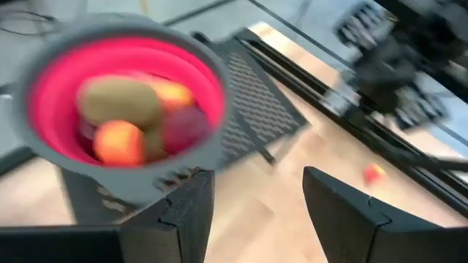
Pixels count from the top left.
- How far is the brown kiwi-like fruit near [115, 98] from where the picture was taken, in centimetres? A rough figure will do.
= 21
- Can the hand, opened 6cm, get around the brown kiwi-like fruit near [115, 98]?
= yes
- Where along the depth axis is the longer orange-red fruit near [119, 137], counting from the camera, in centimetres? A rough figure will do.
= 20
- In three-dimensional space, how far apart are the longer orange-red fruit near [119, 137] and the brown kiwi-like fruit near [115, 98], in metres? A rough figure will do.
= 0.04
